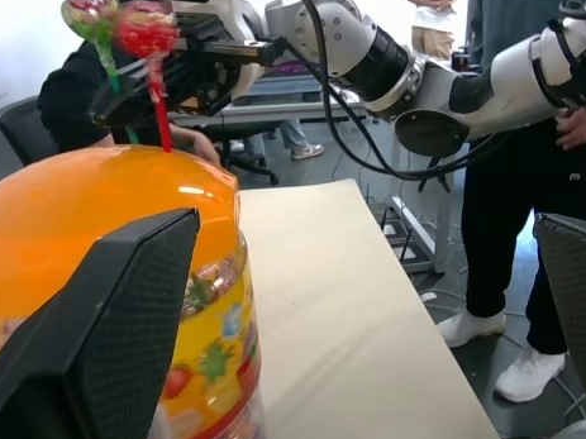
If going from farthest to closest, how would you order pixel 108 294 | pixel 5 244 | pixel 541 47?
pixel 541 47, pixel 5 244, pixel 108 294

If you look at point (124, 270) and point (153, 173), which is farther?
point (153, 173)

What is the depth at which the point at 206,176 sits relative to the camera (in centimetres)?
24.8

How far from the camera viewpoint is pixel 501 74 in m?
0.387

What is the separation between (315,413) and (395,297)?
0.162 m

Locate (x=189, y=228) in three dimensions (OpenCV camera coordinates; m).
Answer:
(-0.020, 0.002, 0.099)

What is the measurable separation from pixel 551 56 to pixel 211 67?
24.8 cm

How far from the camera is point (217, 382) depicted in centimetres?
25.0

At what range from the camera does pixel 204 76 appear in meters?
0.322

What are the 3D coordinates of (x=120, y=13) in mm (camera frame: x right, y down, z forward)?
(-82, -99, 241)

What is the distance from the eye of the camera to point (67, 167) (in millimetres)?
245

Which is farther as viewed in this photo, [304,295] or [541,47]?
[304,295]

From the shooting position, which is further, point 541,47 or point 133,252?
point 541,47

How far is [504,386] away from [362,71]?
1.095 metres

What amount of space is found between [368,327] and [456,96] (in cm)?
22.4

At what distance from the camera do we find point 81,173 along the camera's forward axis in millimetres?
239

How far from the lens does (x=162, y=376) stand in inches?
3.33

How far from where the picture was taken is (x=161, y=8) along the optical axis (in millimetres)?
243

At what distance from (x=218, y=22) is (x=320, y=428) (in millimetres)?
289

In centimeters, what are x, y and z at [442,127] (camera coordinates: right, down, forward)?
(13.2, -8.2, 43.1)

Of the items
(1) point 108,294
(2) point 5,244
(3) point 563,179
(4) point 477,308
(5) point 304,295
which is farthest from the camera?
(4) point 477,308

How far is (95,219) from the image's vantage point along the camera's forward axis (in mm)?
217

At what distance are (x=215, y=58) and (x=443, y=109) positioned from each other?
20.9 cm
